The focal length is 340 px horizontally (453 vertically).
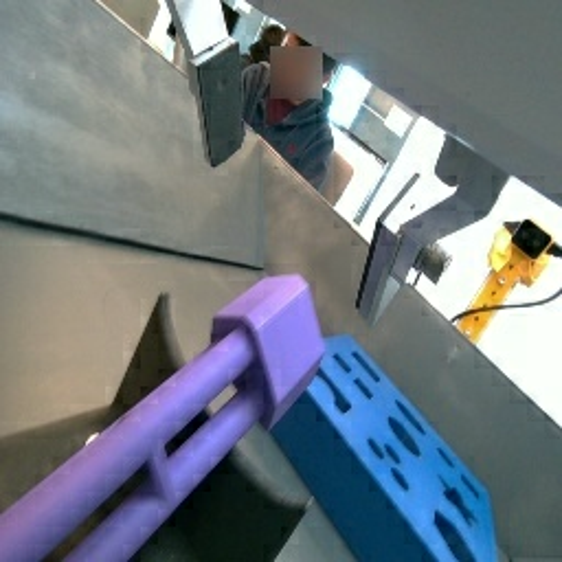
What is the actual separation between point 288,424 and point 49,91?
1.068 ft

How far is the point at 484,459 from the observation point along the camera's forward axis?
48.4 centimetres

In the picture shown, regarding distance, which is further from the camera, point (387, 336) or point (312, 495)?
point (387, 336)

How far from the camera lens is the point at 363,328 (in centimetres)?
57.5

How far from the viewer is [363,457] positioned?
0.914 ft

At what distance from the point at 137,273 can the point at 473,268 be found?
2.265 metres

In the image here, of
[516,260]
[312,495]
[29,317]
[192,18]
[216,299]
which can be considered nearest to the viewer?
[192,18]

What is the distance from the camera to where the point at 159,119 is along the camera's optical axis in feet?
1.460

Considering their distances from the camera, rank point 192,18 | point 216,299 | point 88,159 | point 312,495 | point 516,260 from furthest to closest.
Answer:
point 516,260 > point 216,299 > point 88,159 > point 312,495 > point 192,18

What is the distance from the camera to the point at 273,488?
0.166 meters

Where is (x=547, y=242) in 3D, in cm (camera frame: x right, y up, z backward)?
(39.1, 4.1, -48.5)

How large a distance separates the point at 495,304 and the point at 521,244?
7.8 centimetres

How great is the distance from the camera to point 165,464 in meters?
0.143

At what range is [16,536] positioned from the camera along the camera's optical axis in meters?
0.108

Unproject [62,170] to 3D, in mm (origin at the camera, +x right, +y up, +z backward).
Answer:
(-203, 80, -325)

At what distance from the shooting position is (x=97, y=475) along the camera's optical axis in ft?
0.402

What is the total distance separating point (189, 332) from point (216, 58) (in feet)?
0.764

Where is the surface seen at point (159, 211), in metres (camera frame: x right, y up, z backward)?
(-0.144, 0.065, -0.426)

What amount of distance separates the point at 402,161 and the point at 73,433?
114.77 inches

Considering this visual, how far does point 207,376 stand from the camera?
153 mm

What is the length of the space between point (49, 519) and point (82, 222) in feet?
0.893

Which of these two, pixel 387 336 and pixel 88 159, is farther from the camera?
pixel 387 336

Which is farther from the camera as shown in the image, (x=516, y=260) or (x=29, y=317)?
(x=516, y=260)
